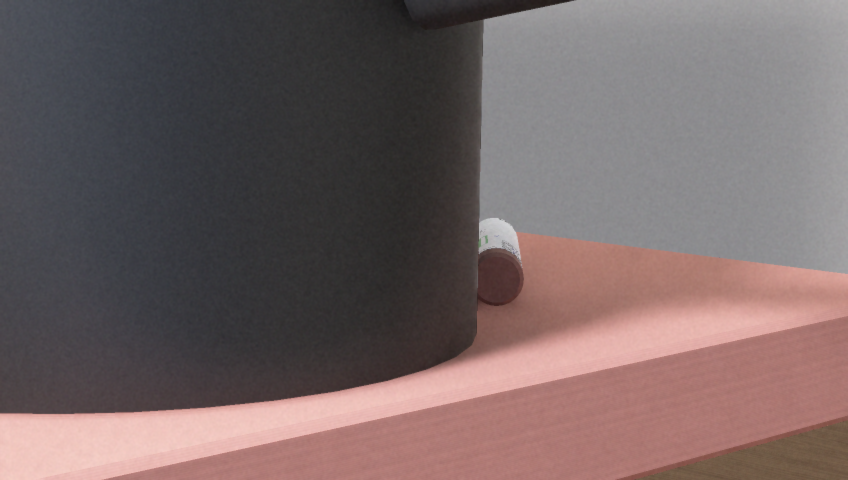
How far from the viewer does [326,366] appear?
0.417 metres

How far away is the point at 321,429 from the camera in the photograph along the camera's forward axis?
396 millimetres

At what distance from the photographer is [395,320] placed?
16.92 inches

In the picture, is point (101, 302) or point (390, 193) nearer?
point (101, 302)

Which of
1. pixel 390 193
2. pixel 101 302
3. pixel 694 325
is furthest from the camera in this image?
pixel 694 325

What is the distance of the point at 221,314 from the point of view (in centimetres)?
40.4

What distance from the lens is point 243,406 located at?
1.340 feet

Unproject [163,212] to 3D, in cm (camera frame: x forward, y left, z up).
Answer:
(39.7, 5.0, 0.5)

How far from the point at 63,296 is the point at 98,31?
52 mm

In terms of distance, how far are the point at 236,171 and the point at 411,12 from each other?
0.172 feet

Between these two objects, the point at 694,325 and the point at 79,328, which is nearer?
the point at 79,328

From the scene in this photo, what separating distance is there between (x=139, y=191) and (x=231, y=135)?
0.021 meters

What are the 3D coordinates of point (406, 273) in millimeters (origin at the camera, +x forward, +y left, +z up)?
(431, 4, -7)

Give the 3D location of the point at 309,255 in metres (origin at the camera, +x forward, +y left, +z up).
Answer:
(0.412, 0.023, -0.003)

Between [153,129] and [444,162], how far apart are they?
73 mm

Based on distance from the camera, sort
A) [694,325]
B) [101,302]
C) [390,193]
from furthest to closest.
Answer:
[694,325], [390,193], [101,302]

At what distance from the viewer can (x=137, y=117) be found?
393 millimetres

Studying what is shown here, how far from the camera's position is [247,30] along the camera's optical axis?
39.8cm

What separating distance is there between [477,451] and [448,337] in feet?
0.109

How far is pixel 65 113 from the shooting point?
1.285 feet

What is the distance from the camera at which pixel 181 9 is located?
392 mm

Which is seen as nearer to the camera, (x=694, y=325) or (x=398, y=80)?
(x=398, y=80)

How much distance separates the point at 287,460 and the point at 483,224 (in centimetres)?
19.7
